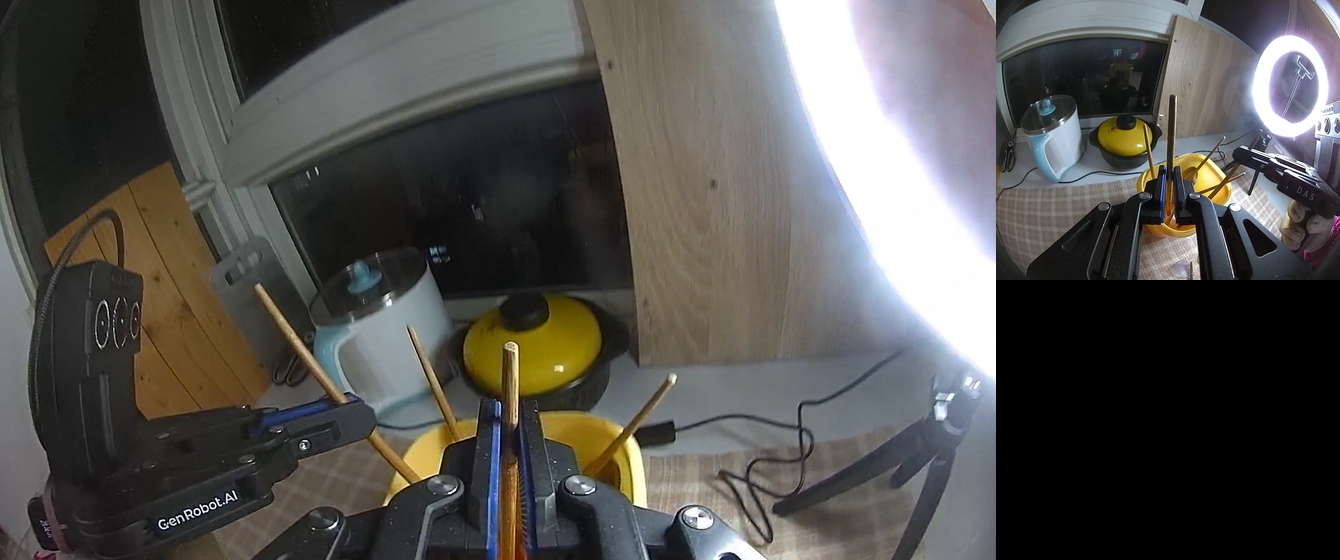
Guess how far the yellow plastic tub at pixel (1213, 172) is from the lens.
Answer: About 23.1 cm
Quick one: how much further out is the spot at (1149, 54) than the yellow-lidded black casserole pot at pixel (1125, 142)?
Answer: About 8.3 cm
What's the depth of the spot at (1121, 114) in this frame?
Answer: About 49.1 cm
